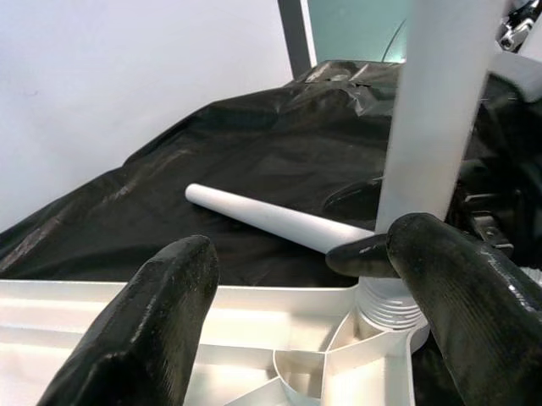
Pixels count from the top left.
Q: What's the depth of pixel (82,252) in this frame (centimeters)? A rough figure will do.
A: Approx. 39 cm
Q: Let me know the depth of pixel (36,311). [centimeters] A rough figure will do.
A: Approx. 31 cm
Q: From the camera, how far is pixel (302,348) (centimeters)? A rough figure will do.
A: Approx. 24 cm
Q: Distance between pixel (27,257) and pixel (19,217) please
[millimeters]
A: Approx. 133 mm
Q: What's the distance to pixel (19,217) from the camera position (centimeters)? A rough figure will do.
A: Approx. 49 cm
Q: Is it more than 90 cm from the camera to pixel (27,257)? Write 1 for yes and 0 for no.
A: 0
